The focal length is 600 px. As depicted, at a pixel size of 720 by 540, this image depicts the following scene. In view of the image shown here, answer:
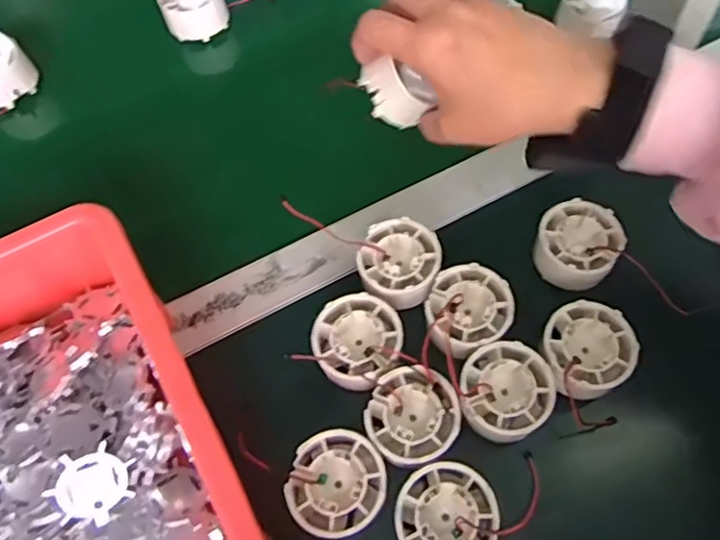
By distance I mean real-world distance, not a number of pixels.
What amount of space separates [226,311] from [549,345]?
0.689 feet

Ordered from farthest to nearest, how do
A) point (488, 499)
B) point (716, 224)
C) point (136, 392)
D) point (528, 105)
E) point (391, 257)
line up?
point (391, 257)
point (136, 392)
point (488, 499)
point (528, 105)
point (716, 224)

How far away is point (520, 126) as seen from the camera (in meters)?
0.296

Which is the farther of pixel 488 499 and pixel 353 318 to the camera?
pixel 353 318

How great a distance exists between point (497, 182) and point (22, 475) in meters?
0.347

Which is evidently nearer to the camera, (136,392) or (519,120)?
(519,120)

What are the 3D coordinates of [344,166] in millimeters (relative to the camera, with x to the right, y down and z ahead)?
(-12, -88, 501)

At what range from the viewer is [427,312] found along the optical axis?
368mm

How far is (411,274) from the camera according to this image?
1.245 feet

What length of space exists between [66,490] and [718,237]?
34.7 cm

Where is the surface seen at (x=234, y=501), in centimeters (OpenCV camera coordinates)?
(-5.8, 10.7, 29.7)

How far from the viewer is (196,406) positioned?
0.318 metres

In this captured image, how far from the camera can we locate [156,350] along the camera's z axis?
12.95 inches

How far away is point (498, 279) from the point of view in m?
0.373

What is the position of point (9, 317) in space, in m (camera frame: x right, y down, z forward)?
(-0.217, 0.028, 0.396)

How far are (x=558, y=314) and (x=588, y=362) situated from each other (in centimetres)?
3.3

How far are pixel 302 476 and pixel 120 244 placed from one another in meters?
0.166

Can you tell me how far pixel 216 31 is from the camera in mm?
529

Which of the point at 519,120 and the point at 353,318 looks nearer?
the point at 519,120

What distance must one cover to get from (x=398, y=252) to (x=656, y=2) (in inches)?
8.93

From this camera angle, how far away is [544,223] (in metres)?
0.387

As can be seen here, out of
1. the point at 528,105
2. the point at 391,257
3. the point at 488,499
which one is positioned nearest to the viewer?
the point at 528,105

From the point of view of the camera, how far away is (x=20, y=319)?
1.313ft
